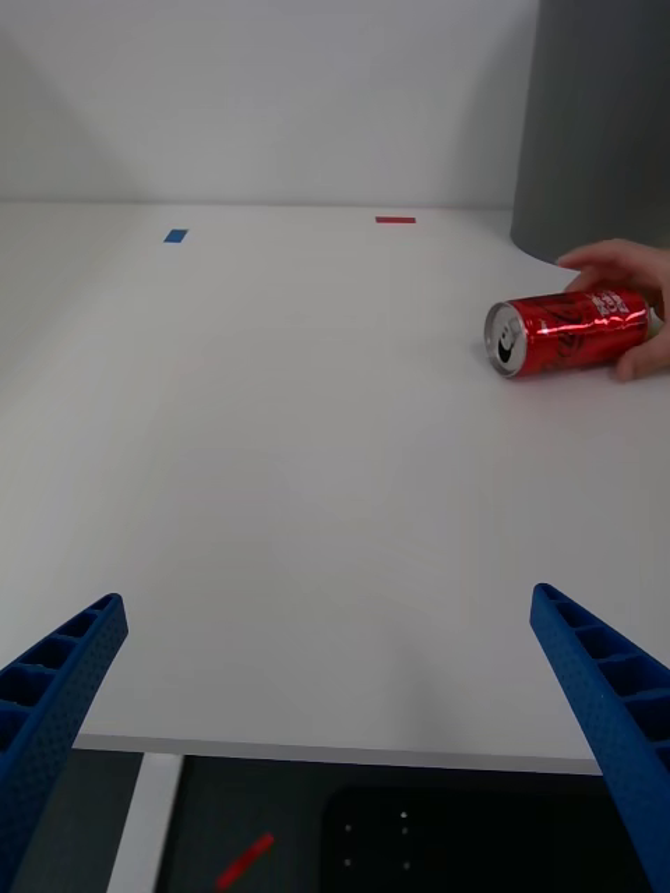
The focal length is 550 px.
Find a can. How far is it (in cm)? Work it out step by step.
Pixel: (568, 329)
Opposite edges: (562, 294), (573, 367)
Apparent size = sqrt((573 - 562)^2 + (367 - 294)^2) = 74 px
Real size ≈ 5.1 cm
Distance = focal length * real size / apparent size = 550 * 5.1 / 74 = 37.9 cm
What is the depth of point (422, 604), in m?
0.256
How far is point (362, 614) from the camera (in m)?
0.252
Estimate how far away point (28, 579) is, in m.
0.267
